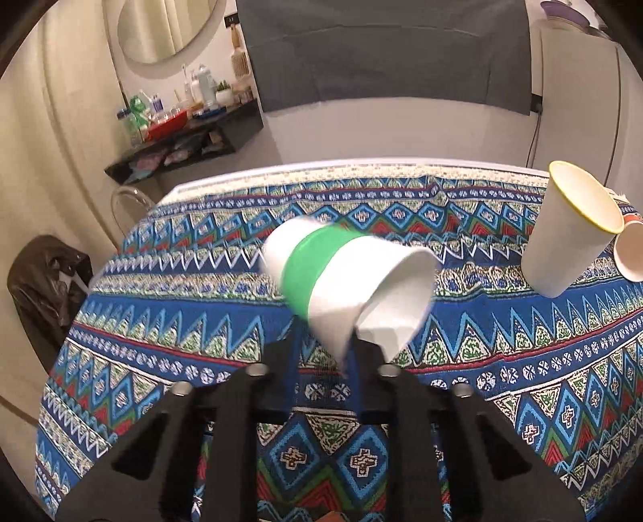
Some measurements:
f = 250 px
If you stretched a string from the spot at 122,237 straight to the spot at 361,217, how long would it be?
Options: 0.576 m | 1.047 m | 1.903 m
1.047 m

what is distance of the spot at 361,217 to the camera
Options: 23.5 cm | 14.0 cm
23.5 cm

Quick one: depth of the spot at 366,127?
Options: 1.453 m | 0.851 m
0.851 m

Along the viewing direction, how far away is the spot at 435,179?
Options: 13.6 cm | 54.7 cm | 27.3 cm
27.3 cm

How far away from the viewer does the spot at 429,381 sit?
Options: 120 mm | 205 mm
120 mm

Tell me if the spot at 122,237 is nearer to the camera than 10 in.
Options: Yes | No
No

